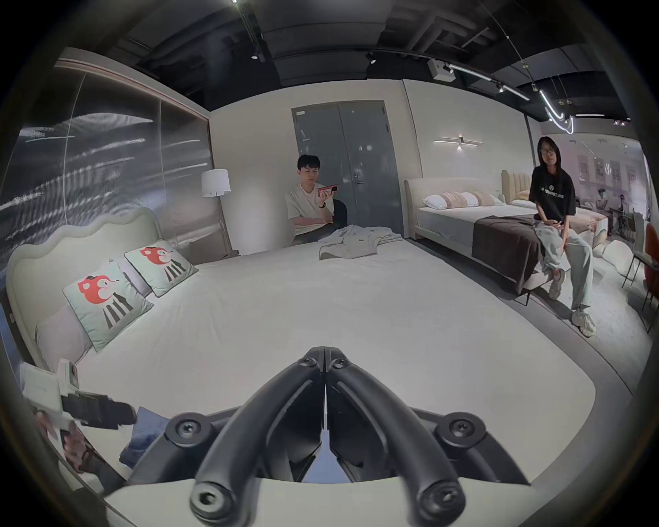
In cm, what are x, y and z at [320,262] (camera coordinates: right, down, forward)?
(-4.6, -1.0, 94.1)

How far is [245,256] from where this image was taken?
53.66 inches

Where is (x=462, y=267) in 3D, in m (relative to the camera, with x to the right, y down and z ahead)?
(1.396, 0.026, 1.742)

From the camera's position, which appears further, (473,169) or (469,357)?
(473,169)

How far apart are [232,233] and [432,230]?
9.673ft

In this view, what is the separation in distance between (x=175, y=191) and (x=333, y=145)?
7.281ft

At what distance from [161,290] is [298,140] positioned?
263.0 cm

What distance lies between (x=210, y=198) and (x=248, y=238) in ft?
2.885

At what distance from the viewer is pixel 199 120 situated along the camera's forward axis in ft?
6.543

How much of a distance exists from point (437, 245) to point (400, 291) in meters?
2.307

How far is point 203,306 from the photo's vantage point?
2.186 feet

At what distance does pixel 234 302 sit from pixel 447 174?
3544 mm

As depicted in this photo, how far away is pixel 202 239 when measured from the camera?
2.142 meters

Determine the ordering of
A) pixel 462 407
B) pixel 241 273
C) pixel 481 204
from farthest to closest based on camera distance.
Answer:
1. pixel 481 204
2. pixel 241 273
3. pixel 462 407

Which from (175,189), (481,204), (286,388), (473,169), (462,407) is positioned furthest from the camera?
(473,169)

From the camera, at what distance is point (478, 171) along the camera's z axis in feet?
8.704

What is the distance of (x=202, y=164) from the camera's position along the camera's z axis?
87.28 inches

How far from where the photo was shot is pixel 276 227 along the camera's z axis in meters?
2.881

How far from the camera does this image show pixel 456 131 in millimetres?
2431

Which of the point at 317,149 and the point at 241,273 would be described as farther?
the point at 317,149

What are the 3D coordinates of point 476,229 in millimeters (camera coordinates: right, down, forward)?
(1320, -315, 1420)

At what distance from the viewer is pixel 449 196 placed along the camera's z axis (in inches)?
91.47

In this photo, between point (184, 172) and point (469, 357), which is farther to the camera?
point (184, 172)
